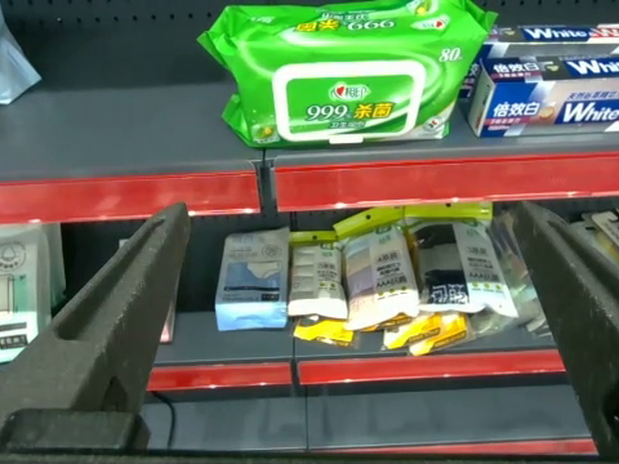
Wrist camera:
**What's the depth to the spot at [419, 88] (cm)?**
approx. 31.6 cm

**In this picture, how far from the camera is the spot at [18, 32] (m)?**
approx. 0.527 m

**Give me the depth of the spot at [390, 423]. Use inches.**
approx. 35.3 in

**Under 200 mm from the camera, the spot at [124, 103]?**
nope

